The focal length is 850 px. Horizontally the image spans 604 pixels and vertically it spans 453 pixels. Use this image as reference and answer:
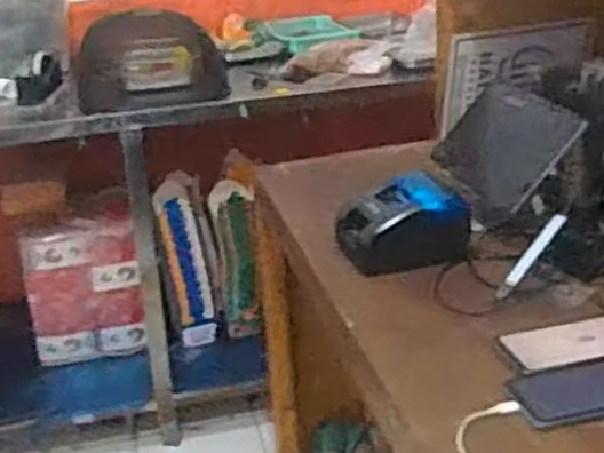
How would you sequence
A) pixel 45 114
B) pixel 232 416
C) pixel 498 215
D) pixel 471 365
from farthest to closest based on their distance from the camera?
pixel 232 416
pixel 45 114
pixel 498 215
pixel 471 365

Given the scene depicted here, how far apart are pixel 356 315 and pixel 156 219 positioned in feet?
3.88

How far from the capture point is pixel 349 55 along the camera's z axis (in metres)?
2.04

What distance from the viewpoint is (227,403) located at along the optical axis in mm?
2154

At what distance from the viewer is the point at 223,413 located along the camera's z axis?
214.9 centimetres

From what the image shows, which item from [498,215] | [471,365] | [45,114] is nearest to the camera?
[471,365]

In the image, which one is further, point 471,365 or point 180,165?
point 180,165

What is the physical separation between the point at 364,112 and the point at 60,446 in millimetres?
1138

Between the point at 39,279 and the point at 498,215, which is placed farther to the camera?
the point at 39,279

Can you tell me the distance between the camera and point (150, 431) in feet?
6.96

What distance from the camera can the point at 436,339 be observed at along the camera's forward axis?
3.076 feet

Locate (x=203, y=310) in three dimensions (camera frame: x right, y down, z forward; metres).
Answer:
(-0.263, 0.222, 2.271)

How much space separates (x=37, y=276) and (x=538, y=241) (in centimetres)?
141.8

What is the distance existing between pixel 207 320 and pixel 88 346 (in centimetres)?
31.4

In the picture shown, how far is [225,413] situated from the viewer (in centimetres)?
215.1

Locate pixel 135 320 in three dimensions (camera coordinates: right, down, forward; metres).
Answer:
(-0.438, 0.247, 2.248)

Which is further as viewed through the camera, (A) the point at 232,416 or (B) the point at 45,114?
(A) the point at 232,416

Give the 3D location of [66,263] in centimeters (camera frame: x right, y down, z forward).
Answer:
(-58.7, 9.2, 212.8)

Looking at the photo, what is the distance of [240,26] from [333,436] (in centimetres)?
114.9

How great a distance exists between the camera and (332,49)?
2.05 metres

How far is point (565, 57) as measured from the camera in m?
1.39

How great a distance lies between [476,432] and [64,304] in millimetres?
1574

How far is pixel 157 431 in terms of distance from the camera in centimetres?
212.1
